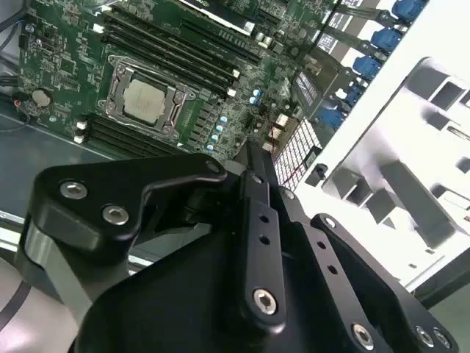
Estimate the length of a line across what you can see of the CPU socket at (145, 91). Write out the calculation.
True size: about 7.6 cm
Edge pixels: (132, 126), (155, 68)
Size in the image = sqrt((155 - 132)^2 + (126 - 68)^2) = 62 px
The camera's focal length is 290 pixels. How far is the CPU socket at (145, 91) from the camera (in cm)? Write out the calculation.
Depth = focal length * true size / size in the image = 290 * 7.6 / 62 = 35.5 cm
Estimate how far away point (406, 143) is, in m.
0.372
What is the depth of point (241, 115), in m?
0.348
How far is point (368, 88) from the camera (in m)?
0.178
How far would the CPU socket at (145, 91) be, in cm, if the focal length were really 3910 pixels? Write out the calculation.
Depth = focal length * true size / size in the image = 3910 * 7.6 / 62 = 479.3 cm
